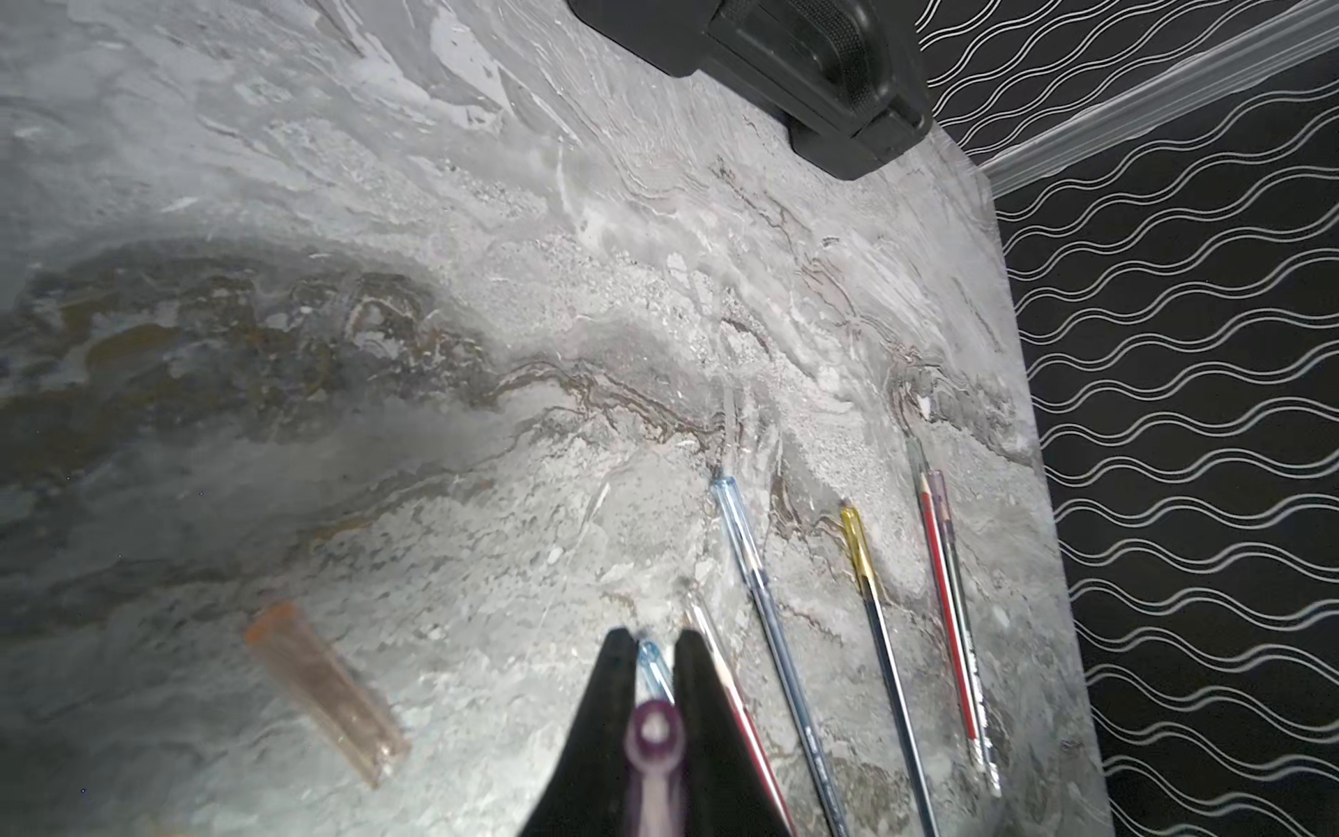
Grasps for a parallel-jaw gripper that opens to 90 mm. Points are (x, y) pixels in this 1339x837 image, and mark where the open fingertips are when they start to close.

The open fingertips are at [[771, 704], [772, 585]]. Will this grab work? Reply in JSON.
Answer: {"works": false, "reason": "slips"}

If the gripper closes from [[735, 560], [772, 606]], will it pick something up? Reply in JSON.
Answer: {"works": false, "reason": "too_narrow"}

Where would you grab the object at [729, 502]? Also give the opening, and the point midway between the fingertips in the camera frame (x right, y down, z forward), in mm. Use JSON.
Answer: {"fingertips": [[733, 604], [773, 565]], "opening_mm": 31, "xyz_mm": [42, 78, 207]}

